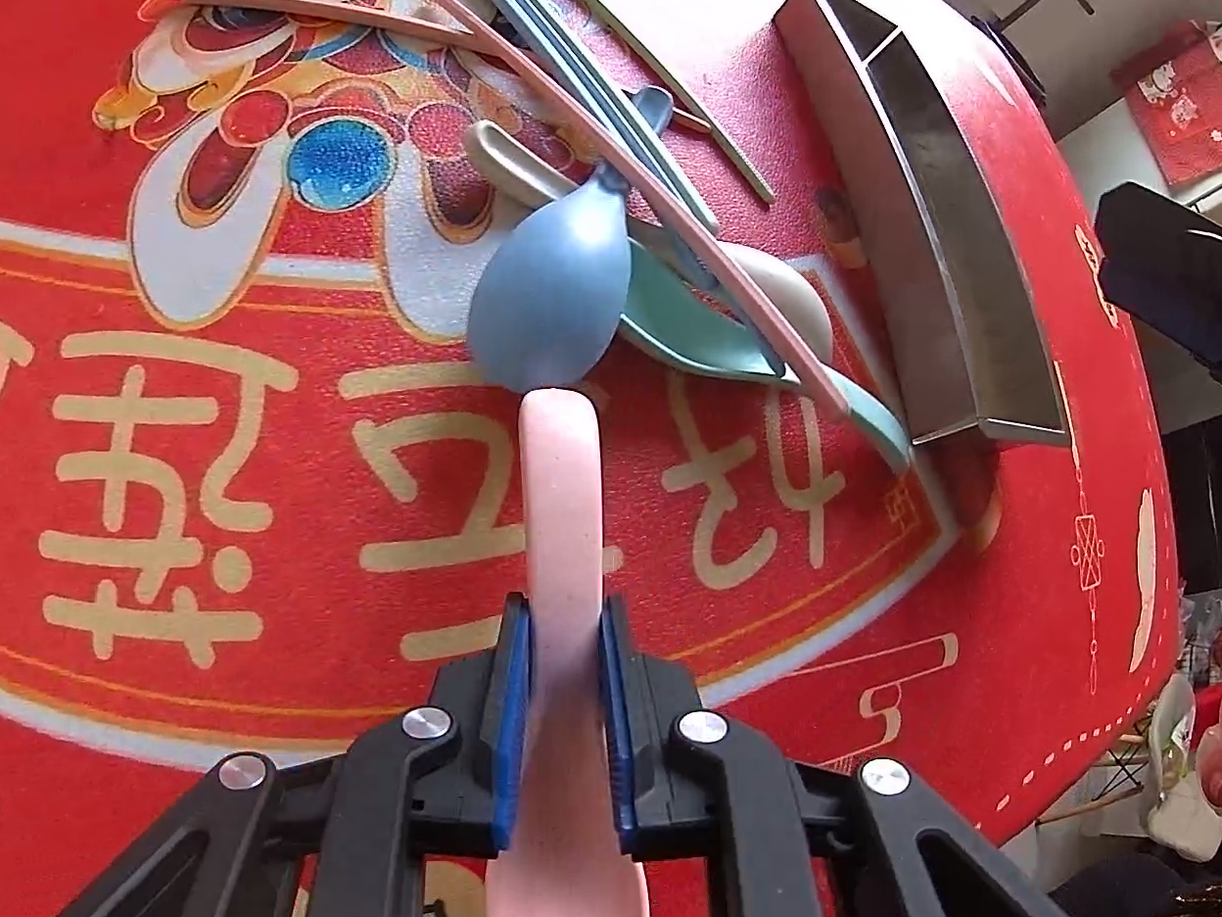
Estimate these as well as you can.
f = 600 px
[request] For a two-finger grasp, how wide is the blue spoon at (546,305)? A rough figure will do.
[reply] ~3 centimetres.
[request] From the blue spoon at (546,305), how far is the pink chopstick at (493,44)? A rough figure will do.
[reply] ~12 centimetres.
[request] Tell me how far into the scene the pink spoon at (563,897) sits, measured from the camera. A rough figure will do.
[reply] ~10 centimetres.
